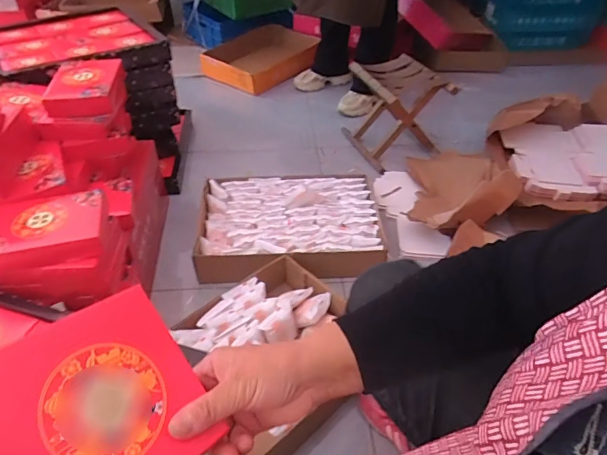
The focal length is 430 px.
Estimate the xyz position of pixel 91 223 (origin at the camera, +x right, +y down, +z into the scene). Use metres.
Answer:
(-0.357, -0.006, 0.717)

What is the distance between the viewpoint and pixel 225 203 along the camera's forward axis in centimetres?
118.3

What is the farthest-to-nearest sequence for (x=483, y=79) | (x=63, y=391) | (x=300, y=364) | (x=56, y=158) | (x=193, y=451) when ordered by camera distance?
(x=483, y=79), (x=56, y=158), (x=300, y=364), (x=193, y=451), (x=63, y=391)

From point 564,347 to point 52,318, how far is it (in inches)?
27.36

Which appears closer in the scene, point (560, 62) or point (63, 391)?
point (63, 391)

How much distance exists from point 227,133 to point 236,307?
42.78 inches

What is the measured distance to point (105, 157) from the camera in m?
0.964

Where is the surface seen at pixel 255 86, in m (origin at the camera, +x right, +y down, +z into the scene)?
(-0.207, -0.606, 1.851)

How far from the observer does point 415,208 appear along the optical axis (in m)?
1.208

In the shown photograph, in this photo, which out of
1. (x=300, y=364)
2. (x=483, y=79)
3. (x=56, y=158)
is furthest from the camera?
(x=483, y=79)

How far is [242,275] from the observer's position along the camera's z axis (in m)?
1.058

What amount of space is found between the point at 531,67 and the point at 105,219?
201.6 centimetres

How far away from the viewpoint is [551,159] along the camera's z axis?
55.71 inches

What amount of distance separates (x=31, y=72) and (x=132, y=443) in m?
1.053

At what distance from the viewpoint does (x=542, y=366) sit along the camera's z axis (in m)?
0.248

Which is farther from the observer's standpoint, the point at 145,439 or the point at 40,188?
the point at 40,188

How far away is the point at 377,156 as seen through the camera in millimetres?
1471

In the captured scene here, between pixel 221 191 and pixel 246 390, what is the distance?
36.89 inches

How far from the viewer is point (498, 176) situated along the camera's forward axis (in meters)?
1.201

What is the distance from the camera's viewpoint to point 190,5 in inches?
83.21

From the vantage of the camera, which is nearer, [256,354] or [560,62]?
[256,354]

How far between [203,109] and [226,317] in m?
1.219

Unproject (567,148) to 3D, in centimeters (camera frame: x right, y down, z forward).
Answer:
(86.1, -25.8, 144.5)
